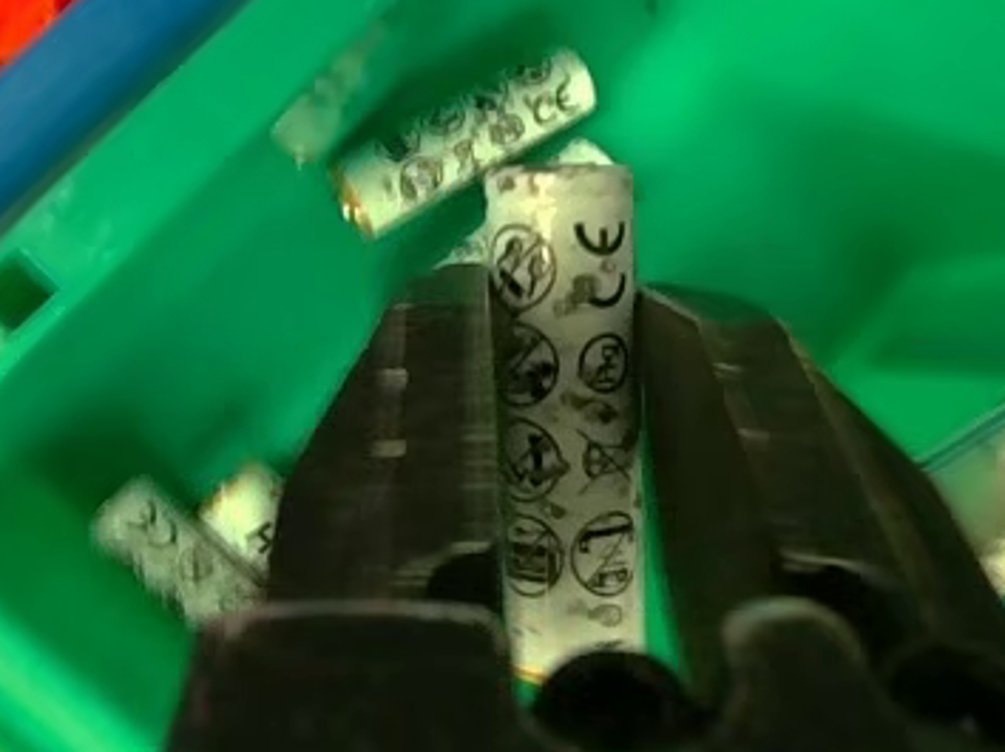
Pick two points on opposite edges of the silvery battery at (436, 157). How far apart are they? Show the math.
Real size ≈ 4.8 cm
Endpoints: (341, 205), (593, 79)
Size in the image = √((593 − 341)² + (205 − 79)²) = 282 px
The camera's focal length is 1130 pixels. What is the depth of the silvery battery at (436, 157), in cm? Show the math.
Distance = focal length × real size / size in the image = 1130 × 4.8 / 282 = 19.2 cm
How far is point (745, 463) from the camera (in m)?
0.07
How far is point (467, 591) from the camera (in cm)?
7.0
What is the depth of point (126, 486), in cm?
17.4
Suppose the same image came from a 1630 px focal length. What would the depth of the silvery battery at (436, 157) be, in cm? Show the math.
Distance = focal length × real size / size in the image = 1630 × 4.8 / 282 = 27.7 cm
